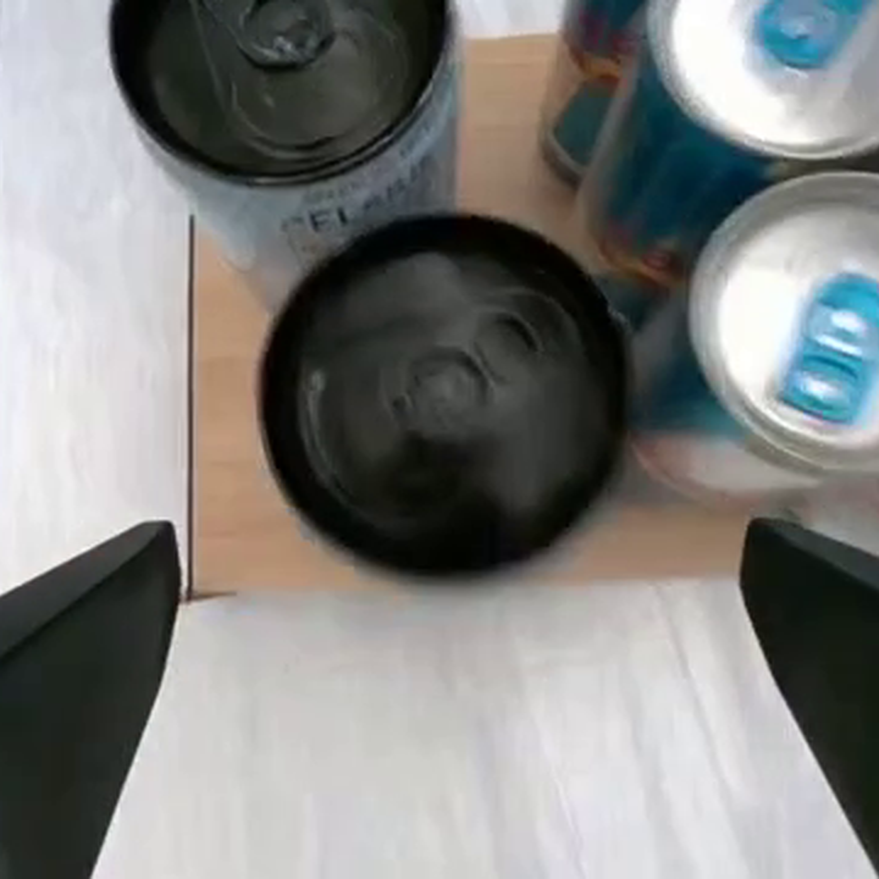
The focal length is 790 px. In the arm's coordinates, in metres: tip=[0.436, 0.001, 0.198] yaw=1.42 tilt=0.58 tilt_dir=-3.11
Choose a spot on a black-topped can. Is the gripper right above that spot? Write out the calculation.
Black-topped can: at (455, 391)
Where the gripper would land: (469, 574)
Error right in the image ≈ -0.001 m
Error up in the image ≈ 0.026 m
Image right, in the arm's axes = (cos(yaw), sin(yaw)) = (cos(1.42), sin(1.42)) = (0.150, 0.989)
Image up, in the arm's axes = (-sin(yaw), cos(yaw)) = (-0.989, 0.150)
Move = error right * image right + error up * image up = -0.001 * (0.150, 0.989) + 0.026 * (-0.989, 0.150) = (-0.026, 0.003) m
New position = tip + move = (0.436, 0.001) + (-0.026, 0.003) = (0.410, 0.004) m
Length of the move = sqrt((-0.026)^2 + 0.003^2) = 0.026 m
Lined up (within 0.02 m)? 0.026 >= 0.02, so no
